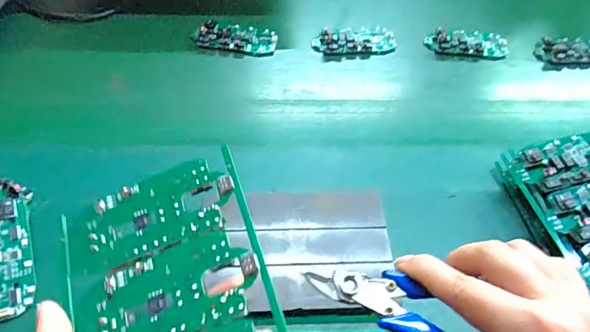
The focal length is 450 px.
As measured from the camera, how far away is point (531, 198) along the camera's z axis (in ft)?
1.235

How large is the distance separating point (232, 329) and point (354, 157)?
24.7 centimetres

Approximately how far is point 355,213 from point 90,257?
8.18 inches

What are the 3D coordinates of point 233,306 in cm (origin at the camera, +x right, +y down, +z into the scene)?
(-2.9, 6.8, 21.8)

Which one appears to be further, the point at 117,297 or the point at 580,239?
the point at 580,239

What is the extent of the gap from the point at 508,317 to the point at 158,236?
17.7 centimetres

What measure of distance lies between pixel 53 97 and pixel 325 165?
0.906 feet

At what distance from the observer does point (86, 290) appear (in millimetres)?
240

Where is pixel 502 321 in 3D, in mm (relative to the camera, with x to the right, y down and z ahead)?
(93, 70, 204)

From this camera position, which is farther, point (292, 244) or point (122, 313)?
point (292, 244)

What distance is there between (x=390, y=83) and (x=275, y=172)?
190mm

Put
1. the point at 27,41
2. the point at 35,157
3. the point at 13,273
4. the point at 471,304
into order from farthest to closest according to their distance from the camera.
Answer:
1. the point at 27,41
2. the point at 35,157
3. the point at 13,273
4. the point at 471,304

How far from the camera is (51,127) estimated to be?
0.421 metres

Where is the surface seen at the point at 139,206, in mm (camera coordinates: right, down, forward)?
(-88, 23, 256)

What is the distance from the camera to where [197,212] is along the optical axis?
246 millimetres

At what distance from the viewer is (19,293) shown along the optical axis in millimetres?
318

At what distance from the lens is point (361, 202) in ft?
1.271

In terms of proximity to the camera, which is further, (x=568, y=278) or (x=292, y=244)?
(x=292, y=244)

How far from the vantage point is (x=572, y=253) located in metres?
0.348

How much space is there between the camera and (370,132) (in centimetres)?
45.3

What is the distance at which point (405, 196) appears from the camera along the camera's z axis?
1.316 ft

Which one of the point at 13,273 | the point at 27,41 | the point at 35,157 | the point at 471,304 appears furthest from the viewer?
the point at 27,41

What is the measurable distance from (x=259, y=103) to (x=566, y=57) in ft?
1.195
